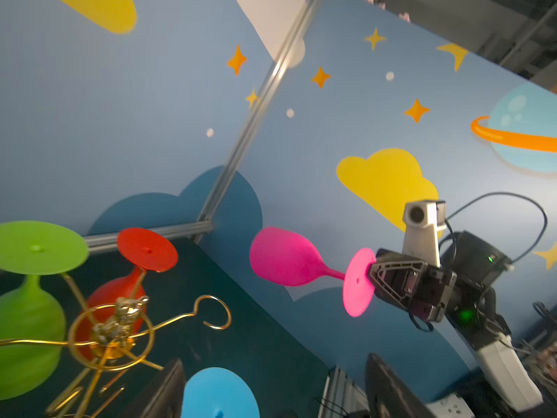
the spot at pixel 35,324 distance from lens:
23 cm.
estimated depth of the spot at pixel 253,380:
57 cm.
estimated depth of the spot at pixel 135,203:
64 cm.
more remote of the spot at pixel 326,91 and the spot at pixel 59,88:
The spot at pixel 326,91.
distance camera to the spot at pixel 242,362:
60 cm.
the spot at pixel 474,104 camera depth:
66 cm.
